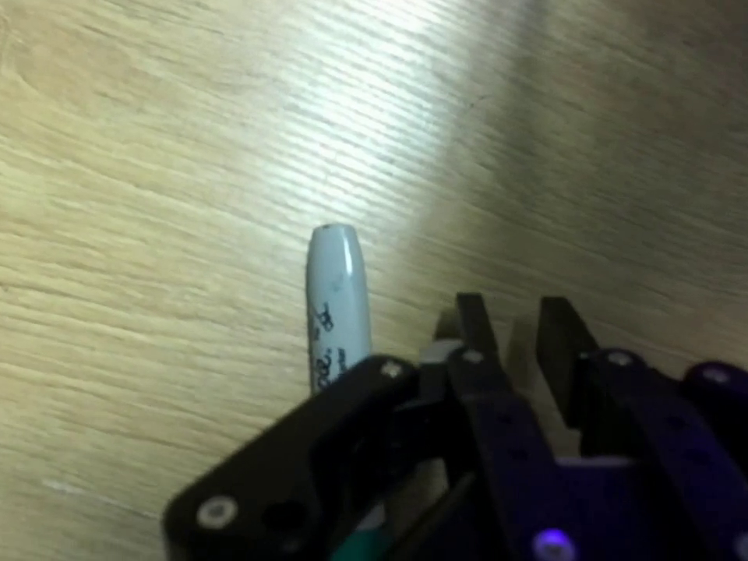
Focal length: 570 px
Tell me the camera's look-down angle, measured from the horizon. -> 84 degrees.
